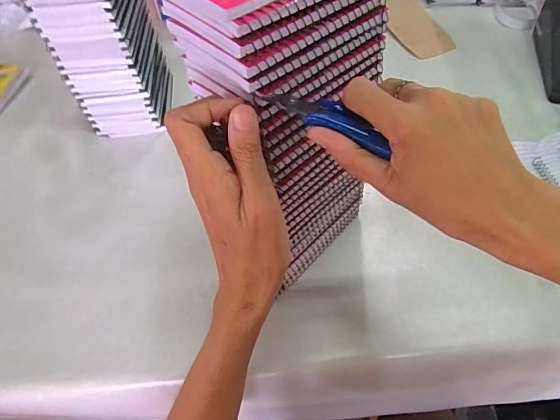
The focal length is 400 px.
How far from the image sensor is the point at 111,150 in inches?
22.63

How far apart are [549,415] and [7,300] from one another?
0.944 m

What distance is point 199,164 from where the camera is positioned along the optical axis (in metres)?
0.254

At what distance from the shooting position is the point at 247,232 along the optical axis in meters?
0.252

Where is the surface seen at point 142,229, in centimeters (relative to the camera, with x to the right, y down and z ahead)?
(-15.6, 2.4, 50.0)

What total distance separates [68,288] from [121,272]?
0.181 feet

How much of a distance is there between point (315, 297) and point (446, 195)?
241 mm

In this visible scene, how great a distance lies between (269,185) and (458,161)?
0.368 feet

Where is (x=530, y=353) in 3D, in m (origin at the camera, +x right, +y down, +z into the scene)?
(0.254, 0.146, 0.370)

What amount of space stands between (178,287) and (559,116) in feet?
1.840

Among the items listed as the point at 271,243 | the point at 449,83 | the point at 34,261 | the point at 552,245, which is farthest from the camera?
the point at 449,83

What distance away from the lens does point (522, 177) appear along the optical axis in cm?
20.9

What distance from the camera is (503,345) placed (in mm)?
365

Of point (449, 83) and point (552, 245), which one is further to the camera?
point (449, 83)

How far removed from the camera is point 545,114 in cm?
53.9

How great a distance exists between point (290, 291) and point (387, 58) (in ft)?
1.420

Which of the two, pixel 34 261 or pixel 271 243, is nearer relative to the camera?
pixel 271 243

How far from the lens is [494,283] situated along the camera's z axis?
402 mm

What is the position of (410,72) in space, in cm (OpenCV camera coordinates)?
(21.3, -22.1, 63.1)

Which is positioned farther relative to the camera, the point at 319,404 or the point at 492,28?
the point at 492,28

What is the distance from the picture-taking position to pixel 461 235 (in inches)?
8.76

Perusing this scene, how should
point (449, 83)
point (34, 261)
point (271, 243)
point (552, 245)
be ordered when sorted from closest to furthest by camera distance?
point (552, 245) → point (271, 243) → point (34, 261) → point (449, 83)

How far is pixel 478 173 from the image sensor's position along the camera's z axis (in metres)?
0.206
